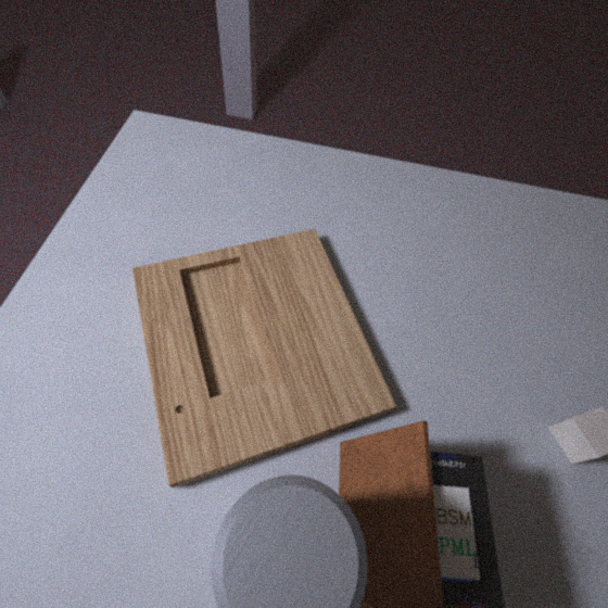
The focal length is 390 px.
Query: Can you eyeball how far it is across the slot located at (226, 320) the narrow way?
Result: 5 cm
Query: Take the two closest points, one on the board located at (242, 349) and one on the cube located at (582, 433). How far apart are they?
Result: 12 cm
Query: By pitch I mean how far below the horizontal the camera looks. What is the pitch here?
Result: 59 degrees
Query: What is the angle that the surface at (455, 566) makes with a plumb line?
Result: 90 degrees
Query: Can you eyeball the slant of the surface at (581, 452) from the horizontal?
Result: 90 degrees
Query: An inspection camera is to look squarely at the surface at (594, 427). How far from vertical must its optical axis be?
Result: 0 degrees
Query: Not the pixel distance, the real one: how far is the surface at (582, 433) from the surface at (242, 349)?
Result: 25 cm
